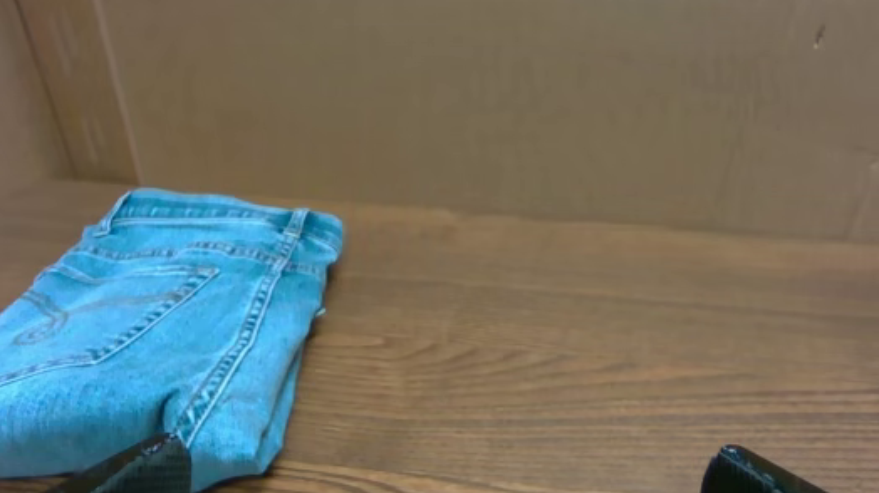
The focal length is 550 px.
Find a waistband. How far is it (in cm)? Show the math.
Position in the image: (153, 205)
Endpoints: (110, 209), (343, 228)
Apparent span = sqrt((343 - 110)^2 + (228 - 209)^2) = 234 px
Actual span: about 19.4 cm
Distance from the camera = focal length * actual span / apparent span = 550 * 19.4 / 234 = 45.6 cm
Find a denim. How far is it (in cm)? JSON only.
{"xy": [145, 344], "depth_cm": 30.8}
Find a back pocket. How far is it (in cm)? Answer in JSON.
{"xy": [83, 314], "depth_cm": 32.8}
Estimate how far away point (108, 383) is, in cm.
26.3
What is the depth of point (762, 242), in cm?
58.2
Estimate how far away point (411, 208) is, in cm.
62.3
